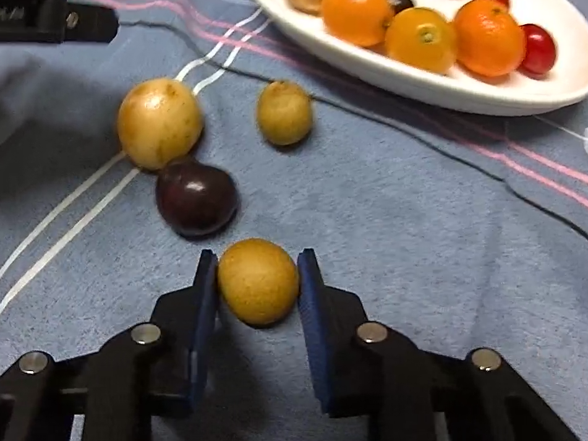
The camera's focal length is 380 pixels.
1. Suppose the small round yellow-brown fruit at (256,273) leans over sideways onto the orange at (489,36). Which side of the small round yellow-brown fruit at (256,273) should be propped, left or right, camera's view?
right
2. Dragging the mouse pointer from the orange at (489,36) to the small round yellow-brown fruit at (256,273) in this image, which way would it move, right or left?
left
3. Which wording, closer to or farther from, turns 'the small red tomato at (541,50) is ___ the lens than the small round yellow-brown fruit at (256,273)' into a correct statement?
farther from
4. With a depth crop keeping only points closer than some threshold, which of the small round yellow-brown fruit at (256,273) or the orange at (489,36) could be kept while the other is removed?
the small round yellow-brown fruit
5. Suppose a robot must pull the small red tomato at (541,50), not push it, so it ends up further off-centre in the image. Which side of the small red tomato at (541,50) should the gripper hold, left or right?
right
